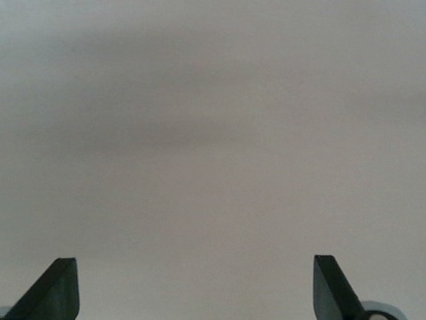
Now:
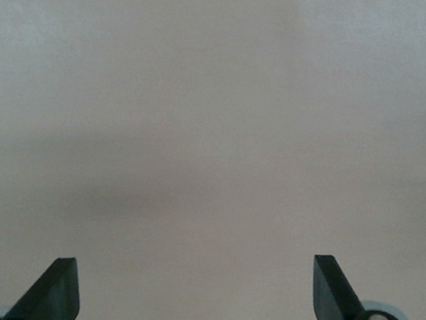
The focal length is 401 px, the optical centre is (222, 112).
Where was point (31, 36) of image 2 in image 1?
[21, 38]
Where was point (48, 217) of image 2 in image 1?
[77, 242]
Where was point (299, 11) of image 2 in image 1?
out of view
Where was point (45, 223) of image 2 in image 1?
[74, 249]
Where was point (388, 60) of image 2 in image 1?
out of view
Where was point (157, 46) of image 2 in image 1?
[182, 40]
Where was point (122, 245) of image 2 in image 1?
[163, 268]
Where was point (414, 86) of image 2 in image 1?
out of view
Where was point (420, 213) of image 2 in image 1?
out of view
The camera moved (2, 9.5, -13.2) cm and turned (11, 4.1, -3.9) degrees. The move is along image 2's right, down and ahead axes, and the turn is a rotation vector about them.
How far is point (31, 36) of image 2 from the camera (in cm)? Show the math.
In image 1: (21, 38)
Lens distortion: small
With the camera's turn undone = (21, 38) rotated by (-11, -4.1, 3.9) degrees = (-9, 100)
Shift in y = 100 - 36 = 64 px
Pixels from centre = 100 - 112 = -12 px
Depth = (focal length × move down - pixels from centre × move ahead) / shift = (401 × 9.5 - (-12) × (-13.2)) / 64 = (3809.5 - 158.4) / 64 = 3651.1 / 64 = 57.0 cm
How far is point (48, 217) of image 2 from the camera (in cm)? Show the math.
In image 1: (77, 242)
Lens distortion: small
With the camera's turn undone = (77, 242) rotated by (-11, -4.1, 3.9) degrees = (17, 327)
Shift in y = 327 - 217 = 110 px
Pixels from centre = 327 - 112 = 215 px
Depth = (focal length × move down - pixels from centre × move ahead) / shift = (401 × 9.5 - 215 × (-13.2)) / 110 = (3809.5 - (-2838)) / 110 = 6647.5 / 110 = 60.4 cm
